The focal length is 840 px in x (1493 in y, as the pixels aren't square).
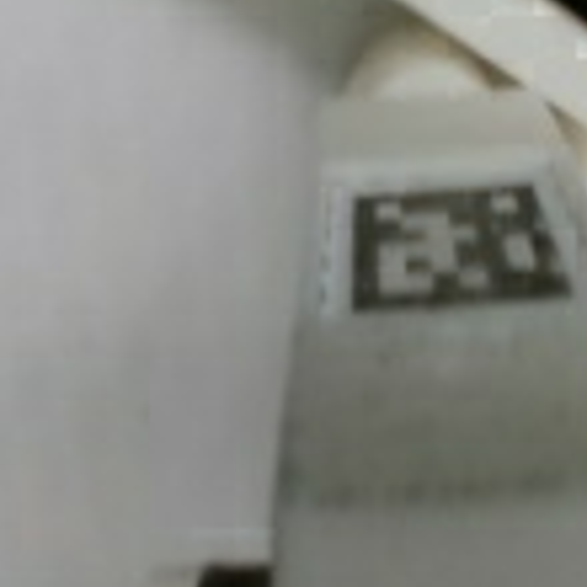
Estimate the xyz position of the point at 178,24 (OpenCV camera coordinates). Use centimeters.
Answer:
(-1.8, -2.4, 13.8)

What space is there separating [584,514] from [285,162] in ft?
0.28

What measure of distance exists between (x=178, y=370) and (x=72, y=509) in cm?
2.4

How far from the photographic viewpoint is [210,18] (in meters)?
0.14

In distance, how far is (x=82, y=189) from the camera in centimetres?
14.4

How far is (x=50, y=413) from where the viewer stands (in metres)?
0.15

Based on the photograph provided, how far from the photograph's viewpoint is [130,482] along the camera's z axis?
5.99 inches

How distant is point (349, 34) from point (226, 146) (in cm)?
2.3

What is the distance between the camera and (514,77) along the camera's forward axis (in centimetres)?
11.1

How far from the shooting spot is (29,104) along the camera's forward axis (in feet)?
0.47

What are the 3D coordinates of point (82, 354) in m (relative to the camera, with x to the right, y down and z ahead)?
(-0.035, 0.006, 0.149)

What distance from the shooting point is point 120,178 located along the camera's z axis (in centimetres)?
14.3

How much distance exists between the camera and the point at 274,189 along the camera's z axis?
0.461 feet

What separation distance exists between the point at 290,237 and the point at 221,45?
21 millimetres

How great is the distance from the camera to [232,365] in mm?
147

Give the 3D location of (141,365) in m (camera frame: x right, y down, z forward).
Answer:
(-0.025, 0.007, 0.149)
